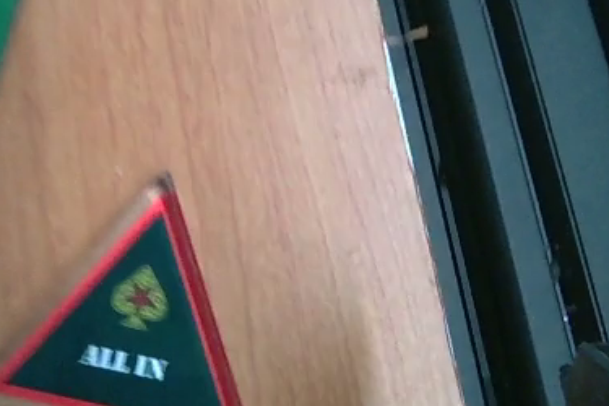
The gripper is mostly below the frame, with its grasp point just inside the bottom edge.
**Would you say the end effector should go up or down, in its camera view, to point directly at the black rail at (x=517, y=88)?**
up

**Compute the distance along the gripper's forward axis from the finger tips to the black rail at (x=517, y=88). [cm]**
8.6 cm

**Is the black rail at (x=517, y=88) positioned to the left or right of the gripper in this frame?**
right

